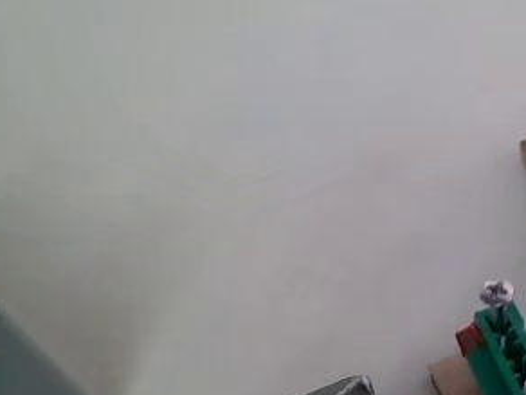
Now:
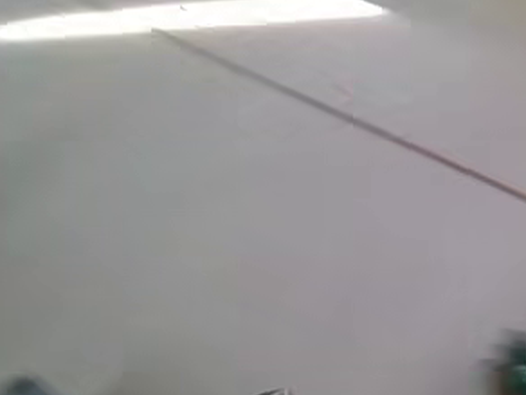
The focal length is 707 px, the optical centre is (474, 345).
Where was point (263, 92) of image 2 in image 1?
out of view
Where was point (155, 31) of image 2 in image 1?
out of view
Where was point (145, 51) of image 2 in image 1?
out of view
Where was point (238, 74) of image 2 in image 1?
out of view
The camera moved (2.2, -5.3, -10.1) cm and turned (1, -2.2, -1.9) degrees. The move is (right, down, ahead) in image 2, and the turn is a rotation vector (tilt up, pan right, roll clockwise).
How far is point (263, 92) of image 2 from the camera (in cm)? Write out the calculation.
Same point in image 1: out of view, so can't triangulate
Depth ~ 39.5 cm
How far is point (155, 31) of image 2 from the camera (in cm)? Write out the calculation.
Same point in image 1: out of view, so can't triangulate
Depth ~ 44.6 cm
